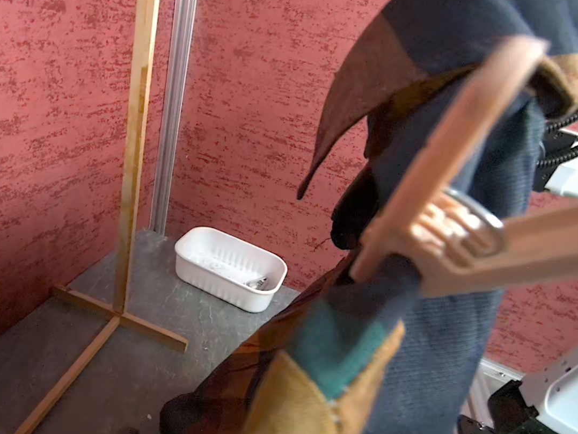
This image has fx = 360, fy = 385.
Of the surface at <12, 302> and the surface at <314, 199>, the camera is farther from the surface at <314, 199>.
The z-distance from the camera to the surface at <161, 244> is 87.4 cm.
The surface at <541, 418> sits 53.2 cm from the camera.
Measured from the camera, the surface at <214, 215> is 92.6 cm away.
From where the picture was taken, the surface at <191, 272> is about 75.3 cm away.
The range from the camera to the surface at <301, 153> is 83.3 cm.
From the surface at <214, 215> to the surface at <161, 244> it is 15.4 cm.
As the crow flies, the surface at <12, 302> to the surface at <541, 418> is 77.6 cm.
